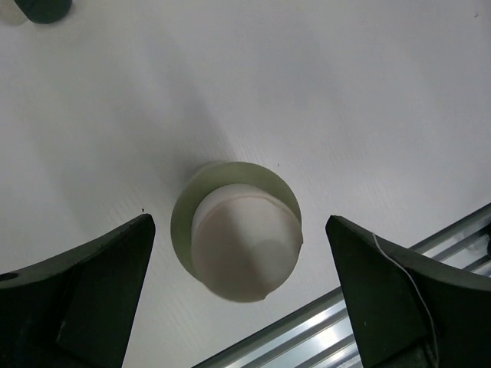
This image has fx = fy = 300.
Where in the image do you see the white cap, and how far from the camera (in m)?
[237, 241], 0.121 m
